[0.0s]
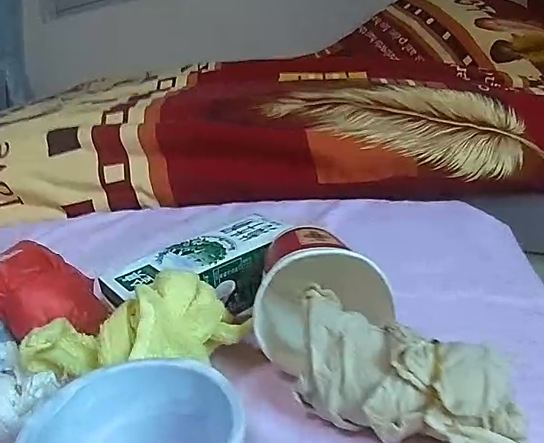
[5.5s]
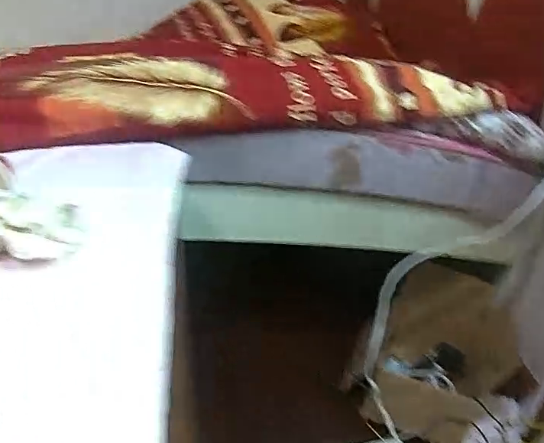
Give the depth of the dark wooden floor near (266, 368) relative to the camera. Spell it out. Eighty-seven centimetres.
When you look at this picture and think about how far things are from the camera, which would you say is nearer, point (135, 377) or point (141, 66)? Point (135, 377).
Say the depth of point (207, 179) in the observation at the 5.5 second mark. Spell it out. Seventy-one centimetres.
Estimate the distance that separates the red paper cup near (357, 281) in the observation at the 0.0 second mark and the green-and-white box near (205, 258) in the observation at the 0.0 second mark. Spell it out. Eleven centimetres.
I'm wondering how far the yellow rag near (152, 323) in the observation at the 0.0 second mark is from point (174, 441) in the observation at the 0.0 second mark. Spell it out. Five centimetres.
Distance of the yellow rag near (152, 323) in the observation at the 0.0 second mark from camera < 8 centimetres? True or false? False.
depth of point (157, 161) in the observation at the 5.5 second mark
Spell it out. Fifty-four centimetres.
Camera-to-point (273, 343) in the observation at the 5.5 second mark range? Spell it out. Ninety-five centimetres.
